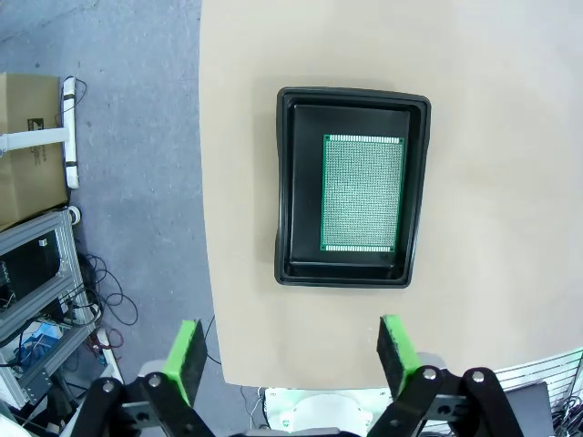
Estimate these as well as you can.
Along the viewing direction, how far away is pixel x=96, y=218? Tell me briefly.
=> Close to 1302 millimeters.
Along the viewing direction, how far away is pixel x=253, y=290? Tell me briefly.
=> Close to 348 millimeters.
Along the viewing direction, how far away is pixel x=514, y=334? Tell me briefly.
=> Close to 380 millimeters.
